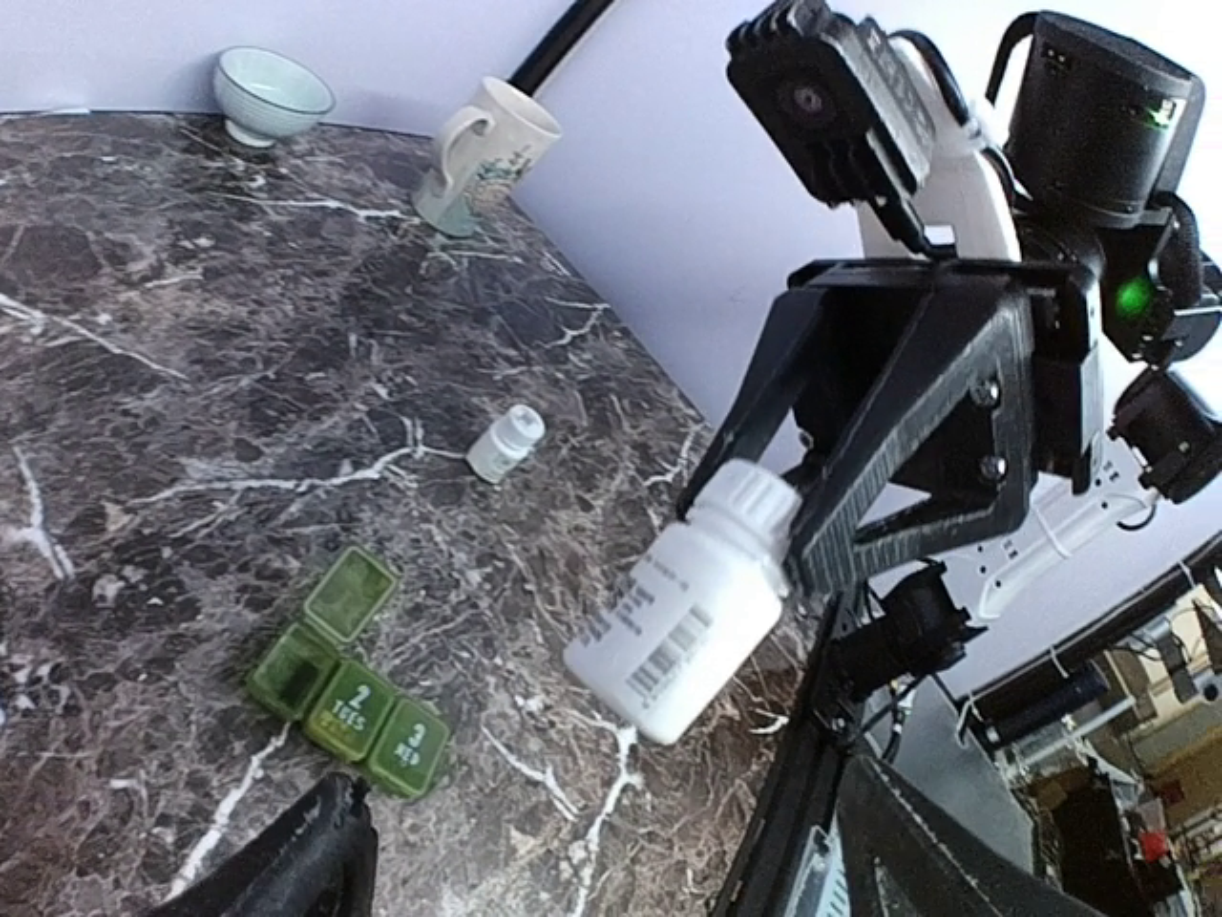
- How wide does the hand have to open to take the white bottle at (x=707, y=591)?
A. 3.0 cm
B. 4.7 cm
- A
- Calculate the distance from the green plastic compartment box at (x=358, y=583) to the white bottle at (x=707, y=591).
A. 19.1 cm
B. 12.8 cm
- A
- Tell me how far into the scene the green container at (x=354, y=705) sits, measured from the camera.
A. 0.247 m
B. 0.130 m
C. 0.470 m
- A
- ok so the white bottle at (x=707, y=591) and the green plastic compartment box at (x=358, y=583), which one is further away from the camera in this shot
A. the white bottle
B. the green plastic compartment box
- B
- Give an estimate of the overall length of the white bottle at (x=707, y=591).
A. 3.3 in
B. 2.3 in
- B
